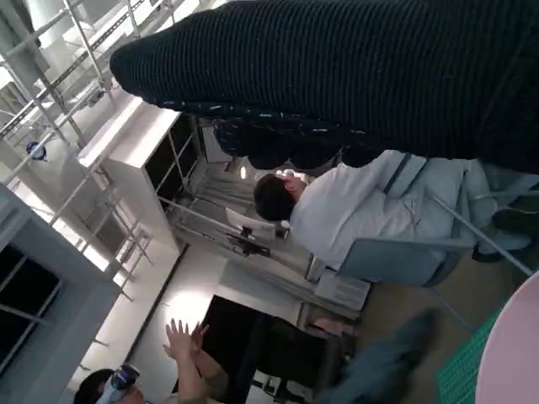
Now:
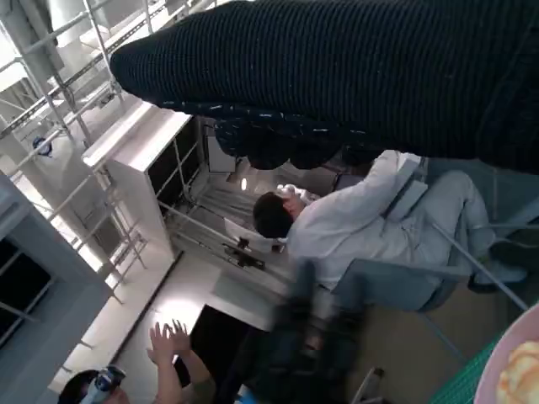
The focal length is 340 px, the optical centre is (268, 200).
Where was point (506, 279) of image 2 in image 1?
[510, 246]
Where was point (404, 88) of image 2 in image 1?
on the gripper
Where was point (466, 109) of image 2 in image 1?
on the gripper
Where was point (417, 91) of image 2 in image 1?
on the gripper
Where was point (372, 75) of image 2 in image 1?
on the gripper
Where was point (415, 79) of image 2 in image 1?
on the gripper
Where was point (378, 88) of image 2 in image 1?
on the gripper
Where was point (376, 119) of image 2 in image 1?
on the gripper
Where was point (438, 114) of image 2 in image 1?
on the gripper
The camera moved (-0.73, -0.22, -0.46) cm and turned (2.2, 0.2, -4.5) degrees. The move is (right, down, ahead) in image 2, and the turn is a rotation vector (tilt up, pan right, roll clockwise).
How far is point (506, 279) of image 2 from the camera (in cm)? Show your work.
In image 1: (510, 246)
Lens distortion: small
Without the rotation = (510, 246) rotated by (-2.2, -0.2, 4.5) degrees = (505, 278)
Parallax in x = 505 - 506 = -1 px, too small to triangulate
Depth ≈ 122.7 cm
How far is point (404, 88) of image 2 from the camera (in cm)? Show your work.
In image 1: it moves with the camera, so can't triangulate
Depth ≈ 6.4 cm
